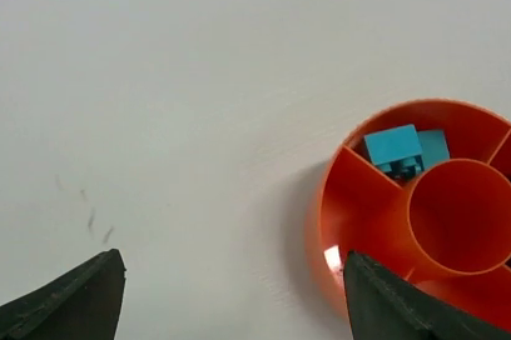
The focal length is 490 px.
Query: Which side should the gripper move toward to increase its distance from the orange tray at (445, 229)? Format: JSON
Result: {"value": "left"}
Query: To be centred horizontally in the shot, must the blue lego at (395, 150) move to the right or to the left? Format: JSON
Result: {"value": "left"}
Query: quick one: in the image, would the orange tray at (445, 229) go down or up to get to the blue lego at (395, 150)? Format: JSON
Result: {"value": "up"}
